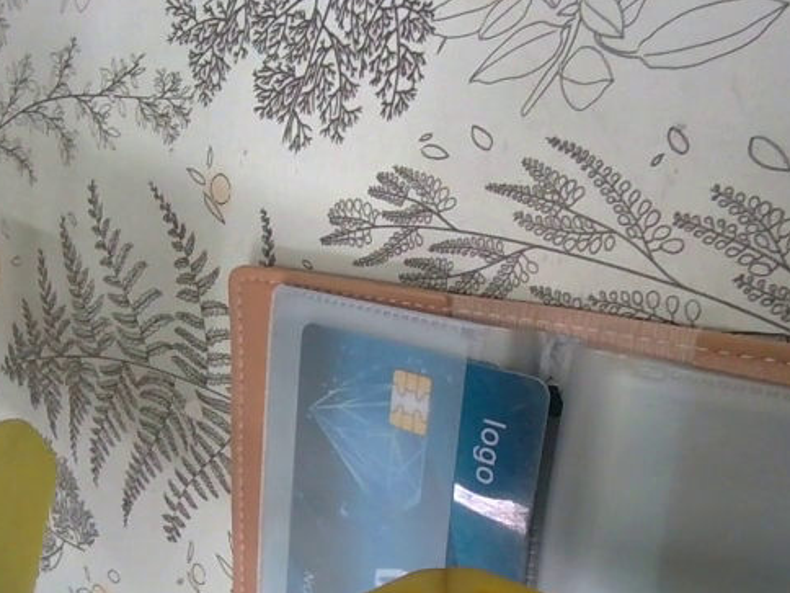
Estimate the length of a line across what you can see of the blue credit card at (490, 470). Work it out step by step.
Physical size ~ 1.5 cm
Edge pixels: (455, 466), (538, 477)
Apparent size = sqrt((538 - 455)**2 + (477 - 466)**2) = 84 px
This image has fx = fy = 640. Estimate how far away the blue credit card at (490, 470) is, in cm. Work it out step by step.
Depth = focal length * physical size / apparent size = 640 * 1.5 / 84 = 11.4 cm
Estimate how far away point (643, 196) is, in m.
0.102
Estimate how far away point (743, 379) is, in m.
0.097
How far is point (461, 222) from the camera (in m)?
0.120
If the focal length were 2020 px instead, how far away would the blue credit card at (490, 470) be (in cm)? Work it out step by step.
Depth = focal length * physical size / apparent size = 2020 * 1.5 / 84 = 36.1 cm
